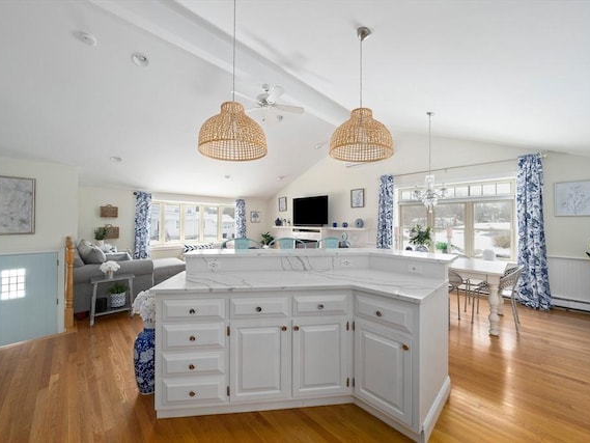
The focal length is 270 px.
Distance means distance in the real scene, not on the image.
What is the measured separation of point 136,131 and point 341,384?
4.52 metres

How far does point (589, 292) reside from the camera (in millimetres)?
3790

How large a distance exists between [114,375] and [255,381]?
146 centimetres

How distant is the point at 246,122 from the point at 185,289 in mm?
1165

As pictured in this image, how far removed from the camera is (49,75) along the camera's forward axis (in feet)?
9.53

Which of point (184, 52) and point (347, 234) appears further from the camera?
point (347, 234)

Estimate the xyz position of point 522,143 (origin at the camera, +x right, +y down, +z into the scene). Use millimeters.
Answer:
(3405, -1166, 3961)

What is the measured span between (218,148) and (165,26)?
4.61 feet

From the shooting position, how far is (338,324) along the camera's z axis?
6.25 feet

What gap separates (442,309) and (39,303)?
17.3ft

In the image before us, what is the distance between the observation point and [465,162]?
488 centimetres

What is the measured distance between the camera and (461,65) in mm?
2198

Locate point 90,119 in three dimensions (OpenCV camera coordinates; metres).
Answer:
(-2.81, -1.40, 3.78)

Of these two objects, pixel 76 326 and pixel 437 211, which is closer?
pixel 76 326

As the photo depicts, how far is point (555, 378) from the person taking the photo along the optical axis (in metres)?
2.26

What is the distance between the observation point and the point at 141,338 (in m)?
2.15

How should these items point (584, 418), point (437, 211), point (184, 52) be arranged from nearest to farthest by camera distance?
point (584, 418) < point (184, 52) < point (437, 211)

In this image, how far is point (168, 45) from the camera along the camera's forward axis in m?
2.87

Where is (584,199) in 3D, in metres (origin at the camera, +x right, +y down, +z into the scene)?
(4.19, -0.32, 3.81)

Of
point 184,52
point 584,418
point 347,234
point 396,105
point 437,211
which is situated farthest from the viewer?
point 347,234

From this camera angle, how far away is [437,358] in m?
1.85

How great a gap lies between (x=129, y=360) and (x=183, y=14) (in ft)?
11.1

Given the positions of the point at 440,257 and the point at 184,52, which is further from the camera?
the point at 184,52
